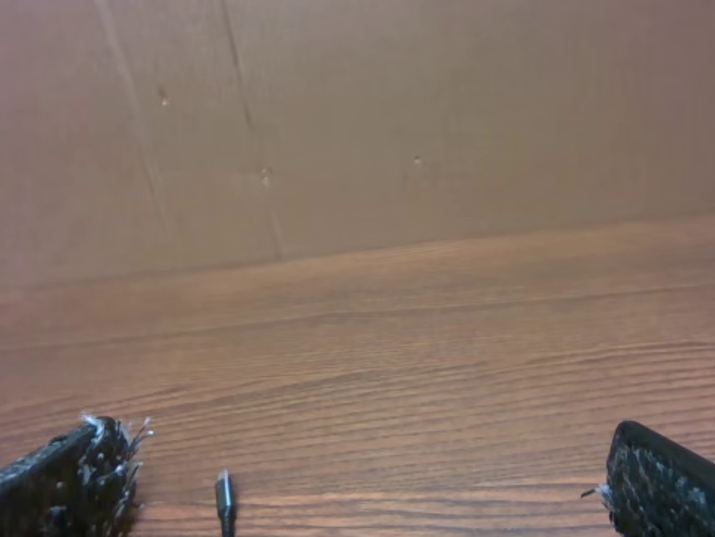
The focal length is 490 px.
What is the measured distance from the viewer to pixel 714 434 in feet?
0.967

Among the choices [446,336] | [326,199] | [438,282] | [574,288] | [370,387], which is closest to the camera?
[370,387]

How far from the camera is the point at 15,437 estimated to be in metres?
0.408

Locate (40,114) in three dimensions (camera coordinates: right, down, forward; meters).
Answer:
(-0.387, -0.189, 0.602)

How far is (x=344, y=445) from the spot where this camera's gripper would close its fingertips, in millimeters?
262

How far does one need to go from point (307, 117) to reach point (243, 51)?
0.328ft

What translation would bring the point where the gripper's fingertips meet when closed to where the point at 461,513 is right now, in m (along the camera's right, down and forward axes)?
(0.057, 0.108, 0.184)

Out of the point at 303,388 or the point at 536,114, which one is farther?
the point at 536,114

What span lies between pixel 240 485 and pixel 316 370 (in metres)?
0.121

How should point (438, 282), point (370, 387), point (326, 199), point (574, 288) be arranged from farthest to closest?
point (326, 199)
point (438, 282)
point (574, 288)
point (370, 387)

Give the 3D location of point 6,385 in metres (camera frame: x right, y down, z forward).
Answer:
(-0.344, 0.115, 0.484)

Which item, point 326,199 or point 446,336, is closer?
point 446,336

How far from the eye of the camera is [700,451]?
0.937 ft

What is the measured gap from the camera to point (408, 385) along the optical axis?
38.5 centimetres

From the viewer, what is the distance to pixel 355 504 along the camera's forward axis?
0.296 meters

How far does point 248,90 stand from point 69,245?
1.114 feet

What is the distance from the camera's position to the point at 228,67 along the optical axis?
0.562m

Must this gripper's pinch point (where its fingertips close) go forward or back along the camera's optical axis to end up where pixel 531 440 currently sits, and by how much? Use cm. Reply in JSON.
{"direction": "forward", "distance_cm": 22.1}

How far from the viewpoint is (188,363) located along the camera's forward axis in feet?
1.529

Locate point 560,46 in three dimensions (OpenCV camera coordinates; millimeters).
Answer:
(224, -244, 521)

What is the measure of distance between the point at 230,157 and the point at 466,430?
43.9 cm

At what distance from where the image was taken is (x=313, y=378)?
41.6 centimetres

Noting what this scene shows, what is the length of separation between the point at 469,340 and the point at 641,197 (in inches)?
13.26

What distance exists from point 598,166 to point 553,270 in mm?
162

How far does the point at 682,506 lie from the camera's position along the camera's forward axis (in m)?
0.072

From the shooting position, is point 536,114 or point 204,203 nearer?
point 536,114

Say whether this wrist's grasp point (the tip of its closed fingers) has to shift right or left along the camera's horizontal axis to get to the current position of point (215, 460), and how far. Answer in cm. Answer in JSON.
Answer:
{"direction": "left", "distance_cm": 10.5}
